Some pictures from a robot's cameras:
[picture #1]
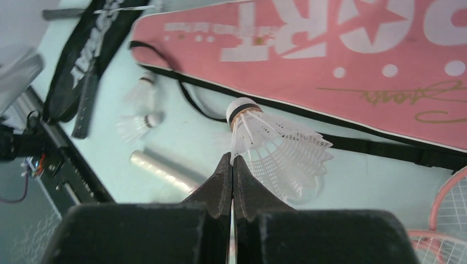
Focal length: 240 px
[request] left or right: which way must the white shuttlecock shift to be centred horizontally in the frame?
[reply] right
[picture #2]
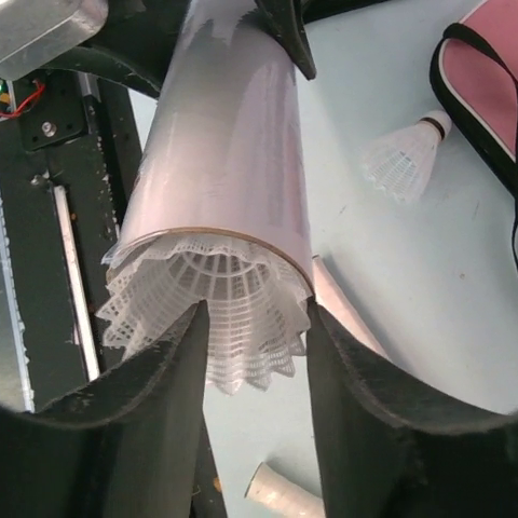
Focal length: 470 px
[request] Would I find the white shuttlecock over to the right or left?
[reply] right
